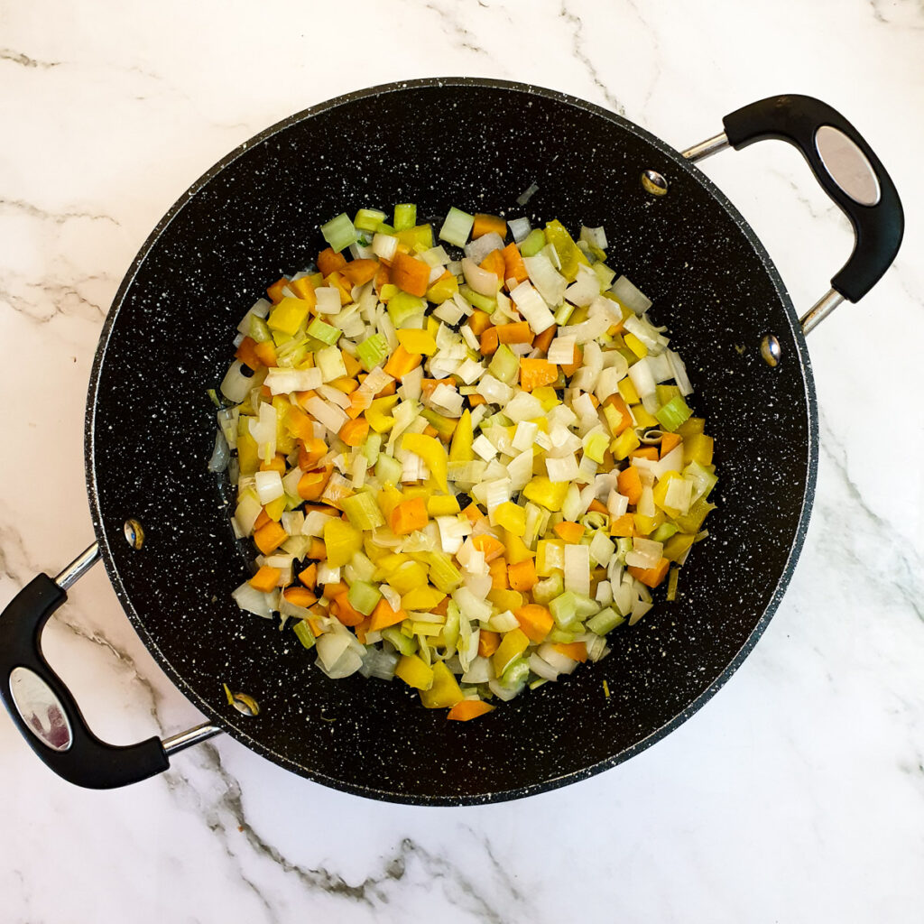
### How far is the pan rim @ (x=549, y=780) located from the black pan handle @ (x=835, y=178)? Roughly is fine.
approx. 25cm

### From where this photo was taken, how far away is the black pan handle @ (x=835, y=178)? Roughly is fine.
approx. 50cm

### how far away is the pan rim from the camera in this shot
Roughly is fine.
approx. 50cm

### How far does the camera sit from the spot at (x=122, y=31)? Roughly is fine.
approx. 57cm

